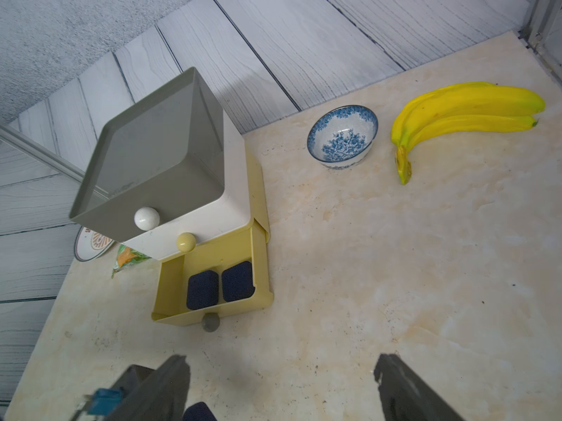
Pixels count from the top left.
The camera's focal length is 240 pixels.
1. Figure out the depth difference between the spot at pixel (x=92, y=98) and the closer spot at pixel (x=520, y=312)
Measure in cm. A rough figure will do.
36 centimetres
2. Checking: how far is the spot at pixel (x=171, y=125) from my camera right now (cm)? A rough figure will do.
33 centimetres
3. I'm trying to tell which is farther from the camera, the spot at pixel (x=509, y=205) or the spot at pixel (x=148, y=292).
the spot at pixel (x=148, y=292)
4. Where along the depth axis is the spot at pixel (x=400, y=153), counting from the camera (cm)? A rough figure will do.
34 centimetres
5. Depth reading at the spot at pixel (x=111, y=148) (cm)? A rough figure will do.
37 centimetres
